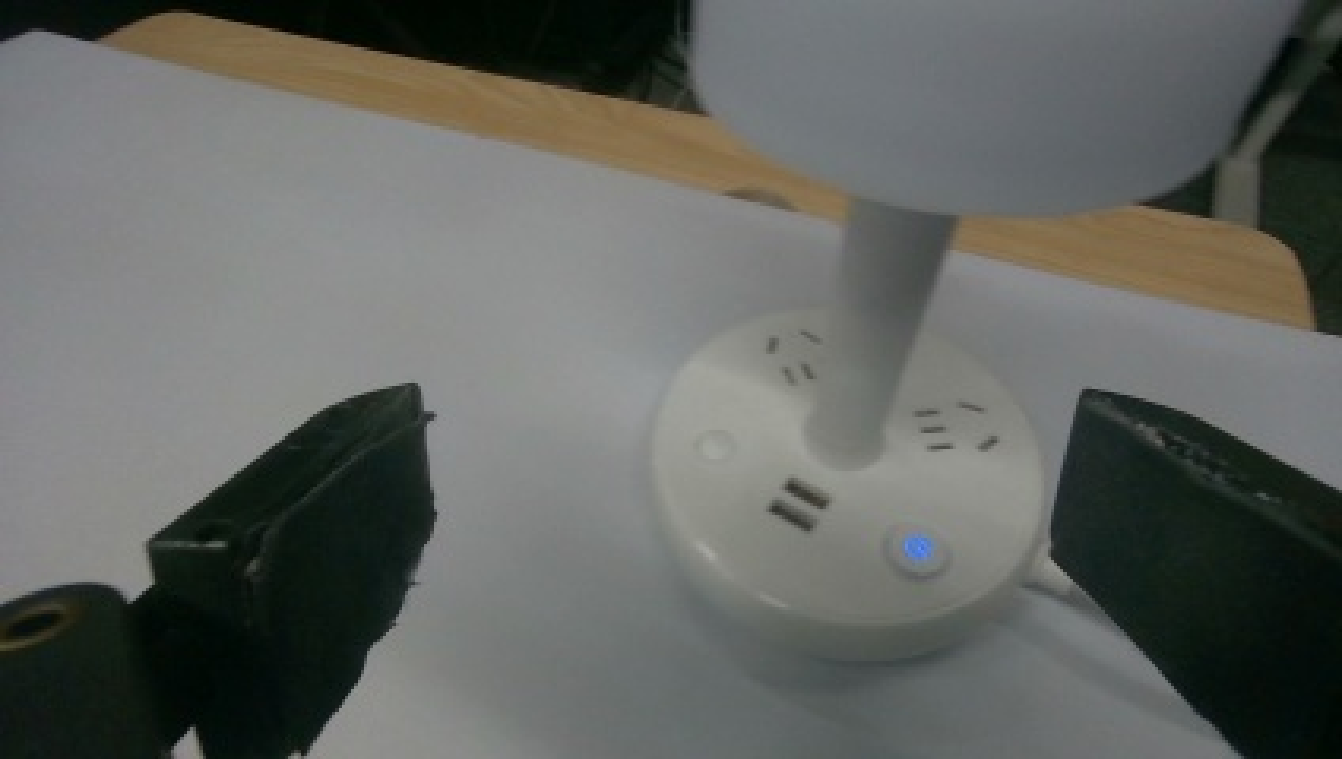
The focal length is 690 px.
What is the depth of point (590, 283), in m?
0.303
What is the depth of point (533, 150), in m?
0.373
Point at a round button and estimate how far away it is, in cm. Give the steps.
Pixel: (916, 545)
Opposite edges: (887, 551), (947, 551)
Size in the image = 947 - 887 = 60 px
Real size ≈ 1.6 cm
Distance = focal length · real size / size in the image = 690 · 1.6 / 60 = 18.4 cm
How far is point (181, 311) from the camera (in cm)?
30.0
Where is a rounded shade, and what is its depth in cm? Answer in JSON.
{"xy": [963, 105], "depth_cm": 9.4}
